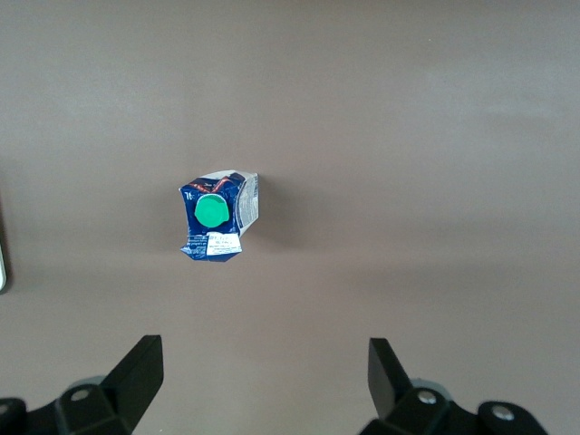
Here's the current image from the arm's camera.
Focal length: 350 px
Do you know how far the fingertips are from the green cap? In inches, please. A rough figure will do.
About 8 inches
